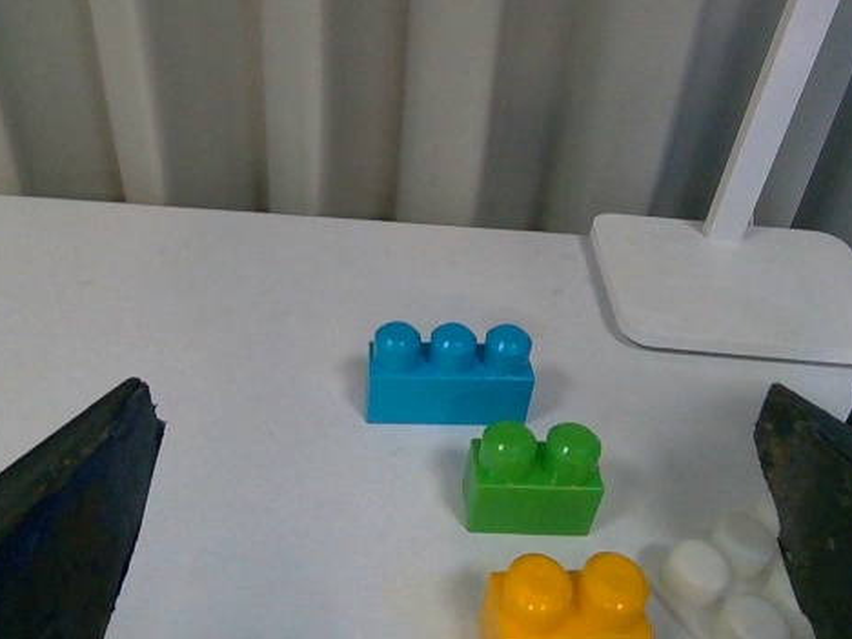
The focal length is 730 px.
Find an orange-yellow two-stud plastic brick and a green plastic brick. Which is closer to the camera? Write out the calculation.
Orange-yellow two-stud plastic brick: pixel (557, 625), depth ≈ 28.8 cm
Green plastic brick: pixel (525, 486), depth ≈ 35.6 cm
Compare the depths: 28.8 < 35.6
Closer: orange-yellow two-stud plastic brick
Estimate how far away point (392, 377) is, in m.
0.42
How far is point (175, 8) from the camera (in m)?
0.60
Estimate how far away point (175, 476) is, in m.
0.40
